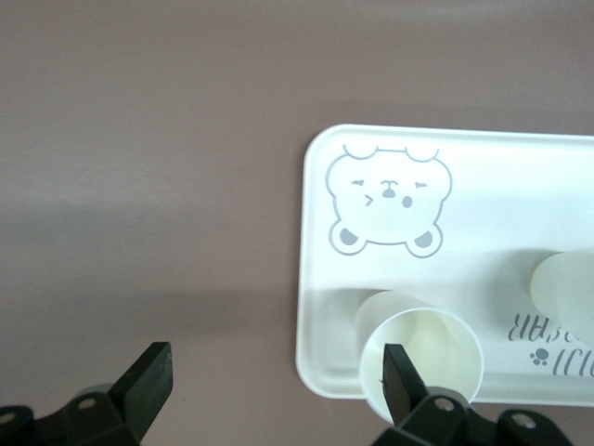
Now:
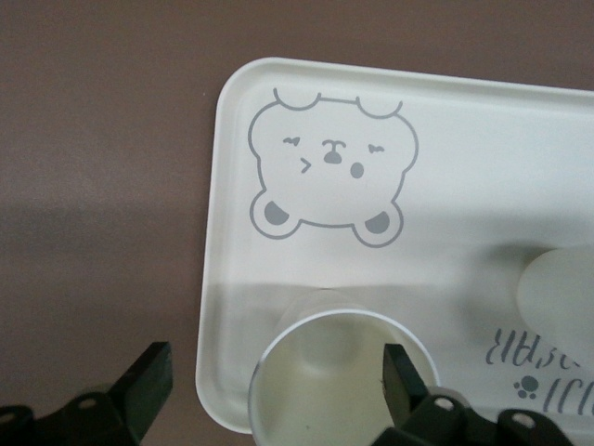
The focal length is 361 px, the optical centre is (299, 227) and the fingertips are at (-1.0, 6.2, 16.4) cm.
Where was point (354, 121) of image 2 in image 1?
[403, 165]
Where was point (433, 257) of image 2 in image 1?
[466, 263]
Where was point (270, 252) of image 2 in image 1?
[345, 265]
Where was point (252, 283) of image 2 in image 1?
[334, 288]
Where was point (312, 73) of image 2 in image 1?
[372, 133]
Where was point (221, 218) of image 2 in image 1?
[310, 242]
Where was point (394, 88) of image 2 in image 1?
[433, 139]
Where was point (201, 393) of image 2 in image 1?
[302, 368]
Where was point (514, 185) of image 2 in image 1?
[525, 207]
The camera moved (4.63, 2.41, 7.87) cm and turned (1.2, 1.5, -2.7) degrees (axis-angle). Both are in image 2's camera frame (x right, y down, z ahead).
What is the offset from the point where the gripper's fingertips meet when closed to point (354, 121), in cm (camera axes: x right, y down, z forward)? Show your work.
Same point in image 1: (403, 165)
Lens distortion: small
With the camera's turn undone = (403, 165) rotated by (-1.2, -1.5, 2.7) degrees = (395, 178)
Disparity in y = 178 − 121 = 57 px
Pixels from centre = 178 − 227 = -49 px
Depth = (focal length × move down − pixels from centre × move ahead) / disparity = (361 × 2.41 − (-49) × 7.87) / 57 = (870.01 − (-385.63)) / 57 = 1255.64 / 57 = 22.0 cm
Right of the camera = (x − centre x) × depth / focal length = (354 − 299) × 22.0 / 361 = 3.4 cm
Down from the camera = (y − centre y) × depth / focal length = (121 − 227) × 22.0 / 361 = -6.5 cm
Offset = (right, down, depth) − fingertips = (3.4, -6.5, 22.0) − (-1.0, 6.2, 16.4) = (4.4, -12.7, 5.6) cm
Between the fingers? no
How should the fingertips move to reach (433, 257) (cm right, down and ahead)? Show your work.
Same point in image 1: (466, 263)
Lens distortion: small
With the camera's turn undone = (466, 263) rotated by (-1.2, -1.5, 2.7) degrees = (453, 278)
Disparity in y = 278 − 257 = 21 px
Pixels from centre = 278 − 227 = 51 px
Depth = (focal length × move down − pixels from centre × move ahead) / disparity = (361 × 2.41 − 51 × 7.87) / 21 = (870.01 − 401.37) / 21 = 468.64 / 21 = 22.3 cm
Right of the camera = (x − centre x) × depth / focal length = (433 − 299) × 22.3 / 361 = 8.3 cm
Down from the camera = (y − centre y) × depth / focal length = (257 − 227) × 22.3 / 361 = 1.9 cm
Offset = (right, down, depth) − fingertips = (8.3, 1.9, 22.3) − (-1.0, 6.2, 16.4) = (9.3, -4.3, 5.9) cm
Between the fingers? no
